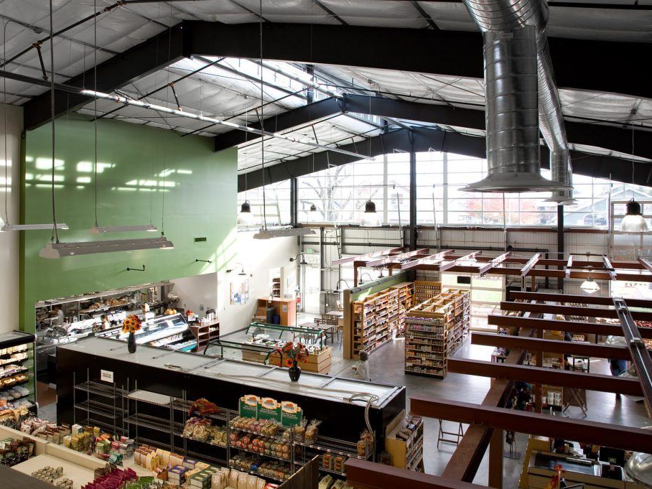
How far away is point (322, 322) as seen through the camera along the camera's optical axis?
17500 mm

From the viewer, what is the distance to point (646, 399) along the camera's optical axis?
5.78 feet

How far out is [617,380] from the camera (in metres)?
2.43

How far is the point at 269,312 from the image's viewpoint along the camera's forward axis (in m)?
18.0

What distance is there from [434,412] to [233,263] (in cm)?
1535

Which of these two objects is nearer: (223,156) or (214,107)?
(214,107)

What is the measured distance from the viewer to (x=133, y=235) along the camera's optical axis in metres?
12.9

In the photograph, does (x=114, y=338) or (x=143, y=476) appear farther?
(x=114, y=338)

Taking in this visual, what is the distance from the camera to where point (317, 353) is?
11.6 m

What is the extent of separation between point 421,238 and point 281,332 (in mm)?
7758

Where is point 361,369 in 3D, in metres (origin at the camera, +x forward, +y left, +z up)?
(10.34, -0.78, -2.73)

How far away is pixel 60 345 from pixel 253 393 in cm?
446

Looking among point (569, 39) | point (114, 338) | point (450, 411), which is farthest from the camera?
point (114, 338)

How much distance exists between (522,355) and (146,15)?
7.73 metres

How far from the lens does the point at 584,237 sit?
16.2 metres

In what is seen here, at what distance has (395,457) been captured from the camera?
18.7ft

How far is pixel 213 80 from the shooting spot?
1077cm

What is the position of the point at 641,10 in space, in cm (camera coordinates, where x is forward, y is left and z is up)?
(392, -260, 193)

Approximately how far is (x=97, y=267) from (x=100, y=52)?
5497 mm

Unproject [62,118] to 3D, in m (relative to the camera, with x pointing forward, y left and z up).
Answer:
(11.12, 6.19, 2.97)

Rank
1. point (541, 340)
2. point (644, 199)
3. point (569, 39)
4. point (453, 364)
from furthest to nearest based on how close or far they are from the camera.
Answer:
point (644, 199) > point (569, 39) > point (541, 340) > point (453, 364)

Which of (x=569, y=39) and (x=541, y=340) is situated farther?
(x=569, y=39)

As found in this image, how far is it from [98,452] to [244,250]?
11577mm
